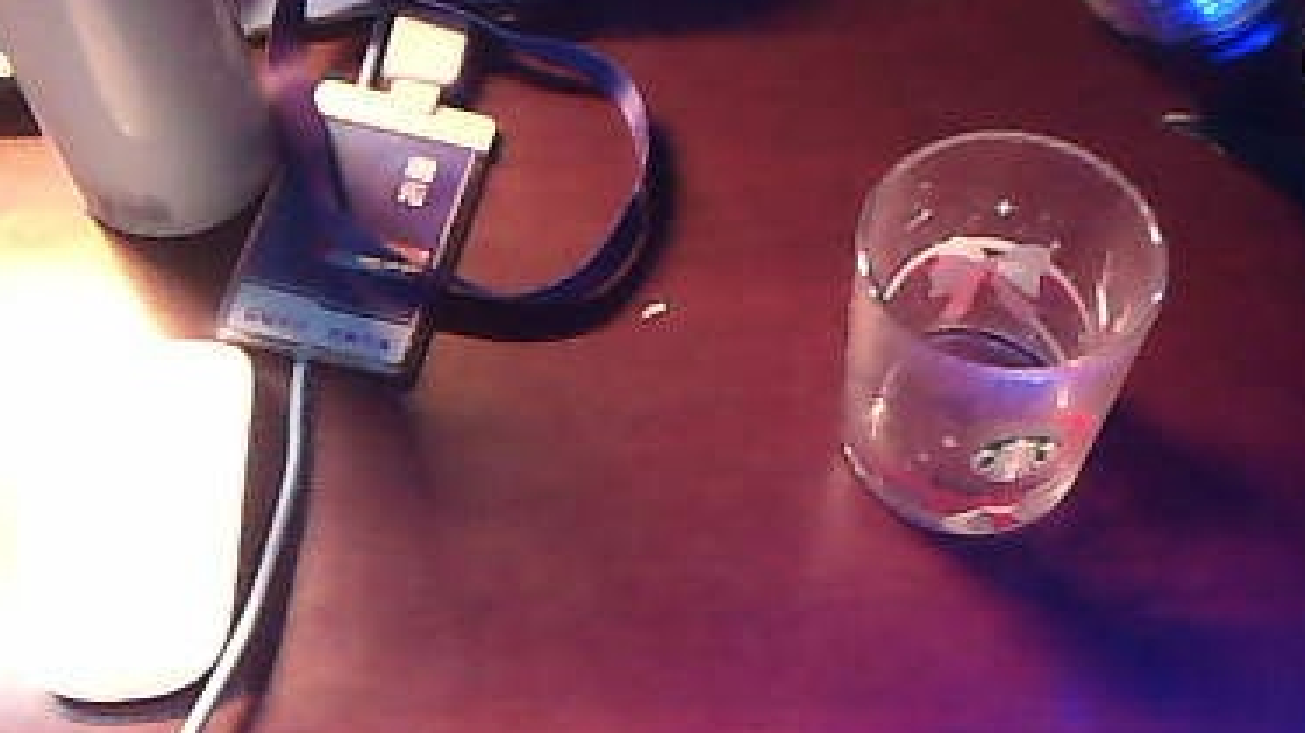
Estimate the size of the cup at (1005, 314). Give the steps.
Physical size ≈ 11.2 cm
Endpoints: (984, 532), (1024, 133)
Apparent size = √((1024 - 984)² + (532 - 133)²) = 401 px
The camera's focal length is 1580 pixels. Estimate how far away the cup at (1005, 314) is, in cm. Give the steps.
Distance = focal length · physical size / apparent size = 1580 · 11.2 / 401 = 44.1 cm
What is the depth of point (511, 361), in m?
0.49
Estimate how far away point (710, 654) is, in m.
0.44
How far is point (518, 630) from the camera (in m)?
0.44
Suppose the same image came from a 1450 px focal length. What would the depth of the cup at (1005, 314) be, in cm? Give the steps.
Distance = focal length · physical size / apparent size = 1450 · 11.2 / 401 = 40.5 cm
